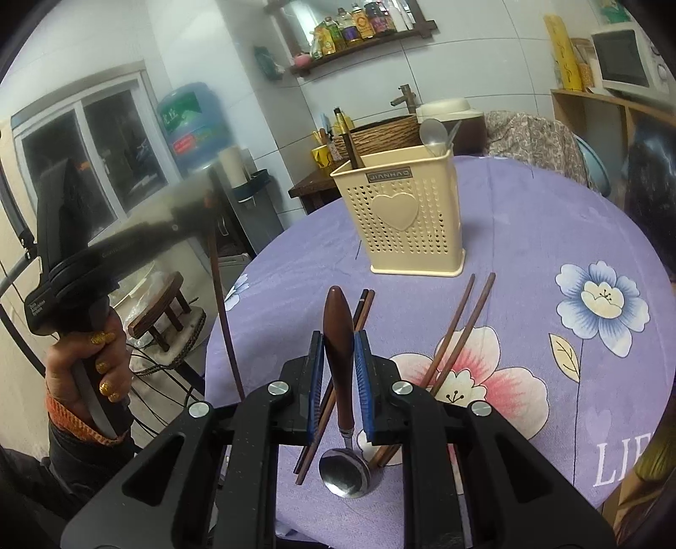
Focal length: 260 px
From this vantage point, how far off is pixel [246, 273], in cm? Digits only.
52.8
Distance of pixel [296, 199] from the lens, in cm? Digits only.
116.0
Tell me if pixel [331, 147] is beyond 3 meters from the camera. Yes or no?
no
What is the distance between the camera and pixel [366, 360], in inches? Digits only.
3.6
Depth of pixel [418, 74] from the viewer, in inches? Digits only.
36.6
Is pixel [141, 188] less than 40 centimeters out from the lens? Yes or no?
no
